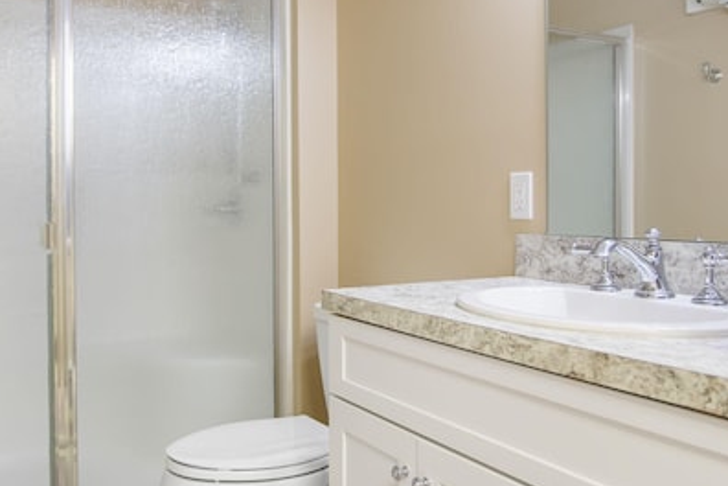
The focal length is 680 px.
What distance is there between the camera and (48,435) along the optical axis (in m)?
2.08

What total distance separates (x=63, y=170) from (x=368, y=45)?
1047mm

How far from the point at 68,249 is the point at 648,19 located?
5.56 feet

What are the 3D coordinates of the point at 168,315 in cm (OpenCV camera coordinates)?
(-66, 24, 226)

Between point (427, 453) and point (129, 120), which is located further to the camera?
point (129, 120)

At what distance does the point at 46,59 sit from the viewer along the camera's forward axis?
6.59 ft

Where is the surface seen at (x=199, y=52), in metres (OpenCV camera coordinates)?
(-0.57, -0.65, 2.27)

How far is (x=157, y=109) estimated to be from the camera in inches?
86.4

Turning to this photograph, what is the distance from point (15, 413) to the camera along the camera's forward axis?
204 centimetres

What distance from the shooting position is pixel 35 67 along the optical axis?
2.00 meters

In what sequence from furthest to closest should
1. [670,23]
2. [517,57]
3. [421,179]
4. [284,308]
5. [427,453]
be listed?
[284,308] > [421,179] > [517,57] > [670,23] > [427,453]

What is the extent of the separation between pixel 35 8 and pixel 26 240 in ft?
2.34

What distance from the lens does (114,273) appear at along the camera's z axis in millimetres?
2148

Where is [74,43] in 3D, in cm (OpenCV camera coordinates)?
(-91, -63, 204)

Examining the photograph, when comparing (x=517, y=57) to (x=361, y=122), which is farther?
(x=361, y=122)

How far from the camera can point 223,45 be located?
2322mm

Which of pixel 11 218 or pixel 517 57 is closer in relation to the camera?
pixel 517 57

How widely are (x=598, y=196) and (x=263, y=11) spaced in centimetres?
141

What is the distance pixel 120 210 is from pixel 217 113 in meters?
0.48

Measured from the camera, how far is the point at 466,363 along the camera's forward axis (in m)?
1.03

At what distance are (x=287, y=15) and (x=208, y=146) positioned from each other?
0.54 meters

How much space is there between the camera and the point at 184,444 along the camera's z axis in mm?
1736

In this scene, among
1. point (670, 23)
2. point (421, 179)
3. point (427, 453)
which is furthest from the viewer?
point (421, 179)
